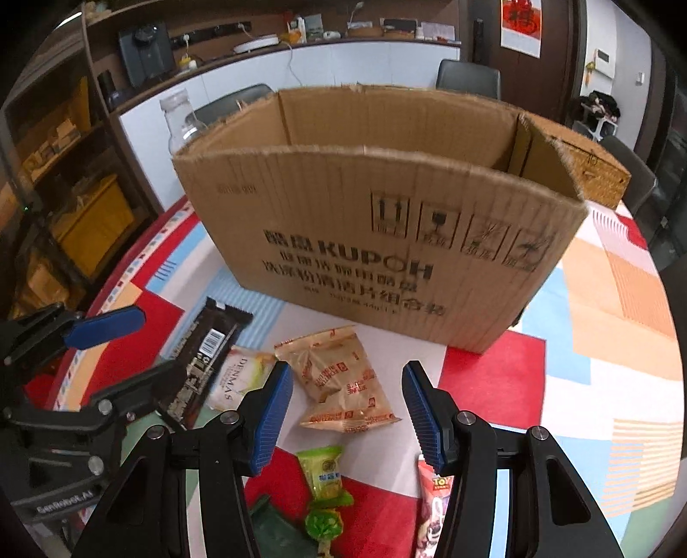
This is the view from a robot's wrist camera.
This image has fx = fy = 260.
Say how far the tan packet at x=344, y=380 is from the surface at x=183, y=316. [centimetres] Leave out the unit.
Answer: 19.5
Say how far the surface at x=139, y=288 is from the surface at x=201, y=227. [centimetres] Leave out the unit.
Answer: 12.5
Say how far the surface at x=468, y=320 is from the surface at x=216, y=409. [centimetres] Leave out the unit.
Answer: 18.8
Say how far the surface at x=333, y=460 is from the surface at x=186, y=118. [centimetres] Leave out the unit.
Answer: 40.1
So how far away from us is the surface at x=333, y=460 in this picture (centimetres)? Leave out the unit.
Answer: 15.1
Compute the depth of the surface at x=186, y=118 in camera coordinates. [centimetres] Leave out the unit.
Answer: 23.7
